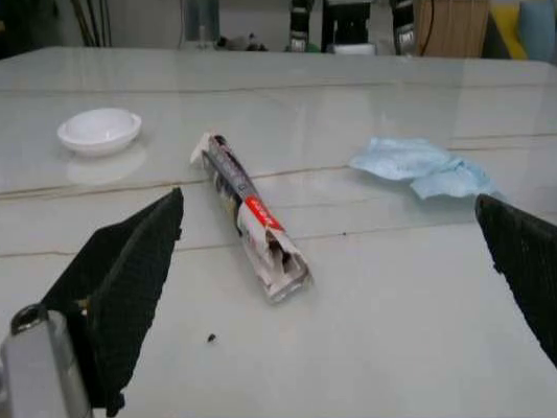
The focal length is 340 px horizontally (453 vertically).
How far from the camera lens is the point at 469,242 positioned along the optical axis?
276 millimetres

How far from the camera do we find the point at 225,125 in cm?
48.3

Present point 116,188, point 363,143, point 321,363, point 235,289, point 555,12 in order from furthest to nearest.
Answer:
1. point 555,12
2. point 363,143
3. point 116,188
4. point 235,289
5. point 321,363

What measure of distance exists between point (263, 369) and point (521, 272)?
14.3 centimetres

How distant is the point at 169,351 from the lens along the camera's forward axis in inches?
8.24

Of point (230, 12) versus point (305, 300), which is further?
point (230, 12)

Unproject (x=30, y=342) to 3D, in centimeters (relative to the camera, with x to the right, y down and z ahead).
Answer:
(-4.6, 1.9, 6.5)

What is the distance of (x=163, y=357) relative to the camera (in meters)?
0.206

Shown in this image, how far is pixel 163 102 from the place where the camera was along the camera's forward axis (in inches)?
22.50

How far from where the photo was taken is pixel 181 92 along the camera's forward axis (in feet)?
2.007

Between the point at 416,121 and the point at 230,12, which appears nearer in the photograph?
the point at 416,121

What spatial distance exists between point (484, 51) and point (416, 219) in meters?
2.161

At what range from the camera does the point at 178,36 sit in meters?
2.522

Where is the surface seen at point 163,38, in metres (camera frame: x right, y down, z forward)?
(-0.856, -0.958, 2.535)

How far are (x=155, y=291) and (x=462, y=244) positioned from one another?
258 millimetres

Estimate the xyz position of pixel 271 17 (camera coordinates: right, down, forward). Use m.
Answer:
(-0.049, -1.023, 2.381)

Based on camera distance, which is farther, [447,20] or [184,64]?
[447,20]

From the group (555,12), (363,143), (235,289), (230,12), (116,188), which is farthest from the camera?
(230,12)

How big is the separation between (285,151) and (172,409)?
277 millimetres

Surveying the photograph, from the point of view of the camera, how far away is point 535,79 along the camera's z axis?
2.138 ft

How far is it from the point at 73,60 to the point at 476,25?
6.814 feet

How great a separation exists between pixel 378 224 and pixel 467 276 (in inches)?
3.10

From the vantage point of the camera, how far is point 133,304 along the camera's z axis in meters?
0.087
